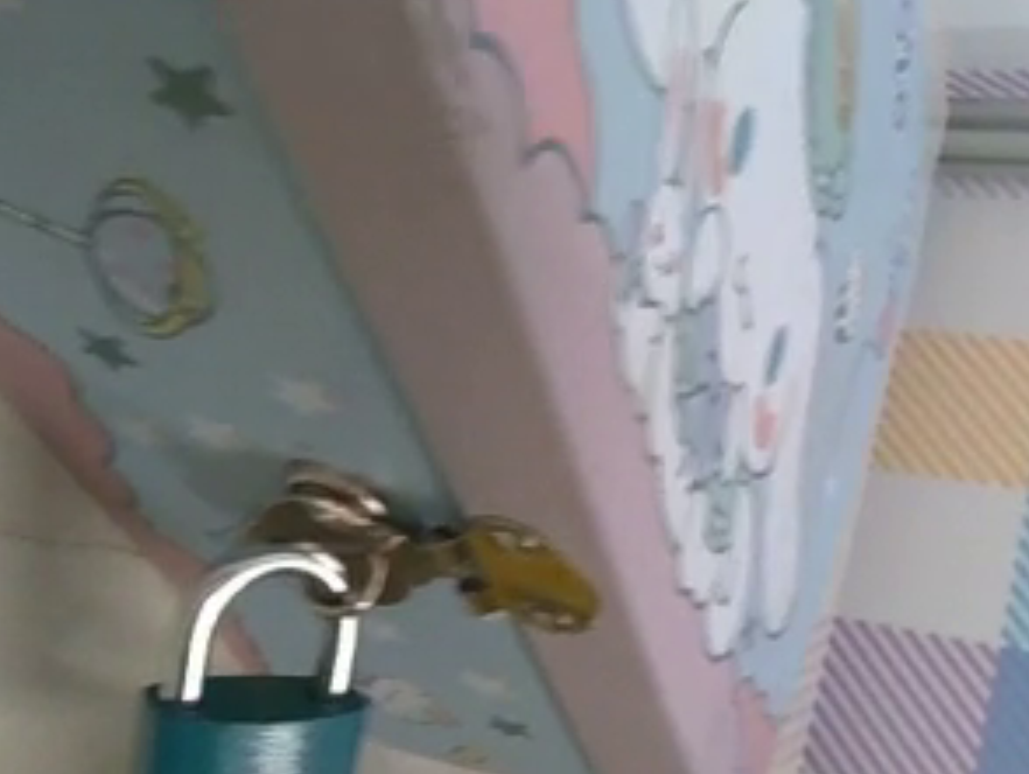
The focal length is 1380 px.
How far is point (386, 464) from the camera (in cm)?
13.4
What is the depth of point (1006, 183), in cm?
79.1
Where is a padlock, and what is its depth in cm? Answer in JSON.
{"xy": [250, 754], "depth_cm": 14.3}
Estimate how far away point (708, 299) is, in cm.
13.8
